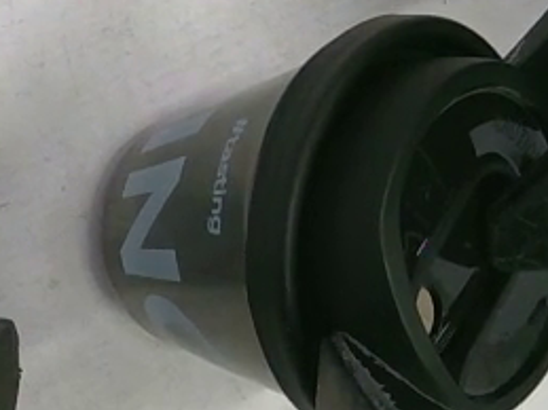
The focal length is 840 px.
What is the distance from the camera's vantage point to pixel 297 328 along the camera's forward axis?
150 millimetres

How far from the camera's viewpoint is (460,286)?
16.6 centimetres

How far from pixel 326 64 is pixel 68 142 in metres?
0.094

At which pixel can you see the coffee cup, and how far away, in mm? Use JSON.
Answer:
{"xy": [197, 218], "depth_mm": 171}

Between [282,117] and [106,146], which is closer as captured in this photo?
[282,117]

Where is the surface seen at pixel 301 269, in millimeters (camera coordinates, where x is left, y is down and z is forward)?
(-5, 12, 151)

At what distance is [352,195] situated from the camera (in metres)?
0.147

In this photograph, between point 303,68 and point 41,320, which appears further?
point 41,320

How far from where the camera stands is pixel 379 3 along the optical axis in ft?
0.980

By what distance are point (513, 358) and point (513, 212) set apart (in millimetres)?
31

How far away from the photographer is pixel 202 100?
0.252 metres

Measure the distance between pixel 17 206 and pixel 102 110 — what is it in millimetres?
37

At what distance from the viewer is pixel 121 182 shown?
8.71 inches

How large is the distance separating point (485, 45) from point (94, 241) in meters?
0.114

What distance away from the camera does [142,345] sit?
9.39 inches

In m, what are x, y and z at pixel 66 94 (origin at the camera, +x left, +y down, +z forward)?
(0.056, -0.030, 0.224)

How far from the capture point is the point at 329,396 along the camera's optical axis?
136 mm

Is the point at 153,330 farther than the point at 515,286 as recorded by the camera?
Yes
